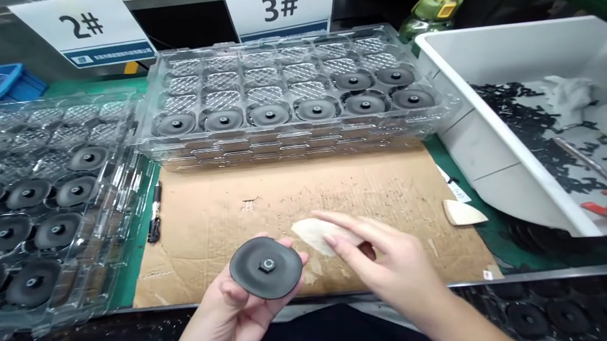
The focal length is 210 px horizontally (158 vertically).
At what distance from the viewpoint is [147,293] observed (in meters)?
0.27

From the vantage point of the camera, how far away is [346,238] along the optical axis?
201mm

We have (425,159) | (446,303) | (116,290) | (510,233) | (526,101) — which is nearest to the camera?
(446,303)

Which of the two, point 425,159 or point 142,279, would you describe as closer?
point 142,279

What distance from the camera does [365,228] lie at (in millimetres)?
189

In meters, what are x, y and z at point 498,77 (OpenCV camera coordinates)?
(0.410, -0.263, 0.516)

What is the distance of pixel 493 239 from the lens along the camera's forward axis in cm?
35.4

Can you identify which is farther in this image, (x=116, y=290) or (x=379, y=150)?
(x=379, y=150)

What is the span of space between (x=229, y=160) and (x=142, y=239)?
8.81 inches

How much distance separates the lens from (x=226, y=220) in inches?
13.21

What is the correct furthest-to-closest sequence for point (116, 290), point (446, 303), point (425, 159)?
point (425, 159) → point (116, 290) → point (446, 303)

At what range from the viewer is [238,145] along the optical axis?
0.33 m

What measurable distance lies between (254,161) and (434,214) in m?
0.31

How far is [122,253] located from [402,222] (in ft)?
1.41

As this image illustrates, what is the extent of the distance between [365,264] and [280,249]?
75mm

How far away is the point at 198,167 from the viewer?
373 mm

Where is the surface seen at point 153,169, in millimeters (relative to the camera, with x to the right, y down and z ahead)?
(-288, -3, 376)

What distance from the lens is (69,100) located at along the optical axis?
375 millimetres

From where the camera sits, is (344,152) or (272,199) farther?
(344,152)

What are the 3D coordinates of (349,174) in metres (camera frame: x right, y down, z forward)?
(0.079, 0.009, 0.392)

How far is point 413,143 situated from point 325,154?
0.529 ft

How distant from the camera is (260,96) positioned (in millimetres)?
383

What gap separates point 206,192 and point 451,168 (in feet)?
1.42
